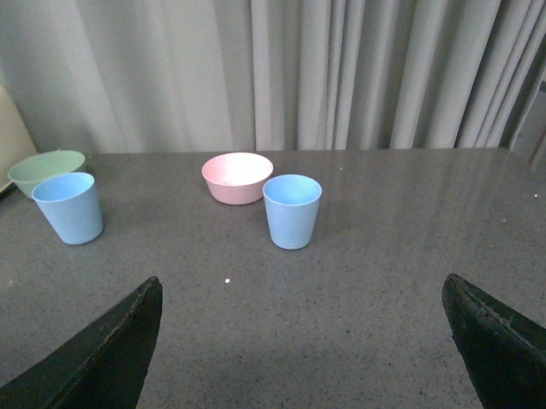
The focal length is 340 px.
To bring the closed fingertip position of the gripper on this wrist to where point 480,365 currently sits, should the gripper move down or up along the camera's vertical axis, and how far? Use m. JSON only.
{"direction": "down", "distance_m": 0.017}

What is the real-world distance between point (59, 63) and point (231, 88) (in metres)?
0.329

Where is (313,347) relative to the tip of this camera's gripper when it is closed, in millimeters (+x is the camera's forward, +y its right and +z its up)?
(240, 33, -117)

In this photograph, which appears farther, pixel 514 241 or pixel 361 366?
pixel 514 241

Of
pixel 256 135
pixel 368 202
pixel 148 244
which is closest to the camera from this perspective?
pixel 148 244

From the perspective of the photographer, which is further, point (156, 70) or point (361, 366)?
point (156, 70)

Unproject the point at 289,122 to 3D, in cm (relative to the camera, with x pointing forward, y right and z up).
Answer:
(72.6, 3.5, 18.5)

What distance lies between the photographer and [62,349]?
0.069 metres

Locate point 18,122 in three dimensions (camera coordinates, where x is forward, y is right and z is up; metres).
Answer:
(0.643, -0.487, 0.165)

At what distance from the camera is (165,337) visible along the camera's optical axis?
34.9 cm

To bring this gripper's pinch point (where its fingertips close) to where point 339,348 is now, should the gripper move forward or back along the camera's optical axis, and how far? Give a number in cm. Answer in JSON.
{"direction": "forward", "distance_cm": 23.9}

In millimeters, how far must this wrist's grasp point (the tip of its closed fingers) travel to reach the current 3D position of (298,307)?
297

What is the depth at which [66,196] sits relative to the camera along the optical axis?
1.566 feet

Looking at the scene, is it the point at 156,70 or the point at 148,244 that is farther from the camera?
the point at 156,70

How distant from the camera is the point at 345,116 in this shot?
0.695 meters

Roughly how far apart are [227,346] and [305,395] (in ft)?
0.296

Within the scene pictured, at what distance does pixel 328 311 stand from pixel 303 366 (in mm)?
74

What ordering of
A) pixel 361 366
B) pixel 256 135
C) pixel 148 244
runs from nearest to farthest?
pixel 361 366 < pixel 148 244 < pixel 256 135

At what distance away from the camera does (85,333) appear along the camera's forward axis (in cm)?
7.3

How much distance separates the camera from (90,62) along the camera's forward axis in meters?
0.627

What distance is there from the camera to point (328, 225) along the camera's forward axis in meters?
0.514

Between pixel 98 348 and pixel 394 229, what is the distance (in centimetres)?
48.7

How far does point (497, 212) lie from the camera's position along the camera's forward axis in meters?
0.541

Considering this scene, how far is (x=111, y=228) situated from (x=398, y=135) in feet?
1.963

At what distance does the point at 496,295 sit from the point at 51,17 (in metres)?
0.811

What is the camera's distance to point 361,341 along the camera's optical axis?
1.133ft

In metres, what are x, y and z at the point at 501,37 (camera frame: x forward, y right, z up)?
(0.598, 0.405, 0.305)
